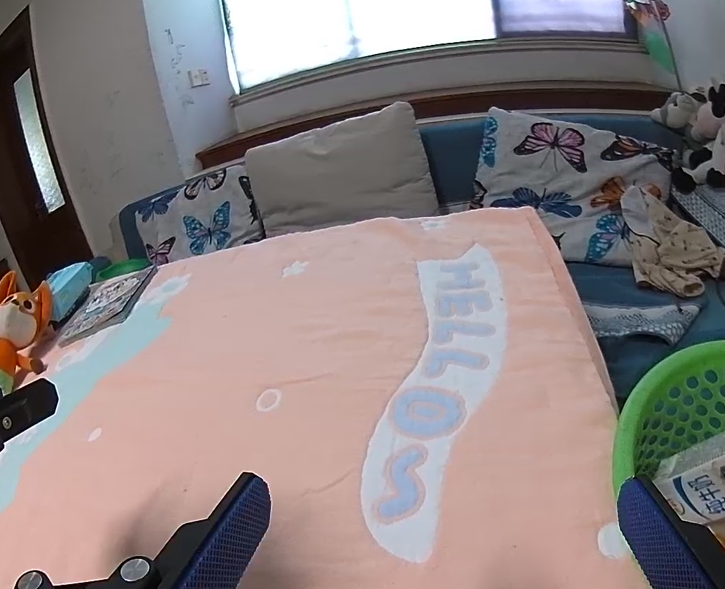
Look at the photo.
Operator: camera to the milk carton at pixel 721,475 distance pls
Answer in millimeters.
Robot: 225 mm.
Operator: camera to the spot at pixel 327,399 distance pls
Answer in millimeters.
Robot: 358 mm.
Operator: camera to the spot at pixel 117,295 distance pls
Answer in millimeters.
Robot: 756 mm.
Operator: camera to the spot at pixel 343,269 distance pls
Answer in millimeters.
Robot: 572 mm.
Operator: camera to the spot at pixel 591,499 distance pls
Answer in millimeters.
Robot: 211 mm.
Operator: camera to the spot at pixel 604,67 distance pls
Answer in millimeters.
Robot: 1589 mm.
